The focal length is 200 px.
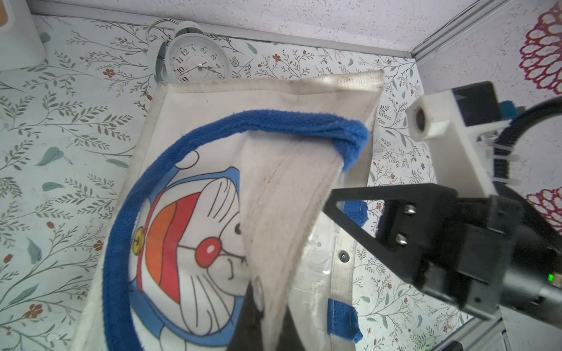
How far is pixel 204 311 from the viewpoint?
122 millimetres

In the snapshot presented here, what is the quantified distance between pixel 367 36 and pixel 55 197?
2.451 feet

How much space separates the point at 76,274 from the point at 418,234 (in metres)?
0.390

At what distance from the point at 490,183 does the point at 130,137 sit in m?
0.408

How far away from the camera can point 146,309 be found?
13.6cm

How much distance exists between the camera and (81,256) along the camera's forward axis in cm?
26.7

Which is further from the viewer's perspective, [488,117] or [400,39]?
[400,39]

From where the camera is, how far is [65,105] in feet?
0.945

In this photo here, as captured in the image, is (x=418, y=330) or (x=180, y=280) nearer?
(x=180, y=280)

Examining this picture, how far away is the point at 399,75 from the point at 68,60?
0.746 m

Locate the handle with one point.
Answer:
[243,120]

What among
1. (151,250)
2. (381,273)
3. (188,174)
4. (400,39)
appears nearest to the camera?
(151,250)

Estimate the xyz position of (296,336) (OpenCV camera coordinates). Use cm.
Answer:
(0.9, 4.8, 6.1)

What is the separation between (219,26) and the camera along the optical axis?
40.0cm

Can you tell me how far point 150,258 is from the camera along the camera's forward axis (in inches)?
5.74

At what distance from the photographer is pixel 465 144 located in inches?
5.31

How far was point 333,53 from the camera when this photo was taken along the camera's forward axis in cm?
48.8

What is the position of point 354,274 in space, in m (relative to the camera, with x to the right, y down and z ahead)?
(0.183, 0.199, 0.413)
